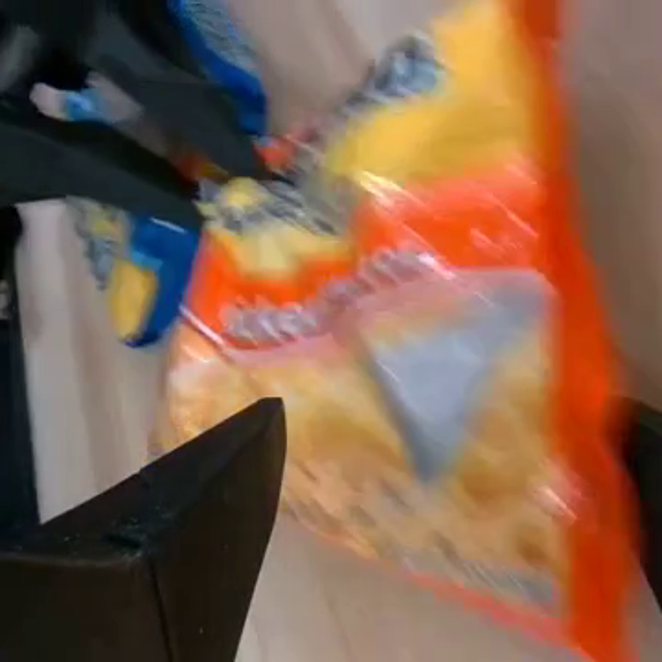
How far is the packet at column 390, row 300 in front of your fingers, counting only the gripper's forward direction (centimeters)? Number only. 0.8
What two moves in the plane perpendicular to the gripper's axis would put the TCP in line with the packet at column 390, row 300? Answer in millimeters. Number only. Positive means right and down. (-13, -23)
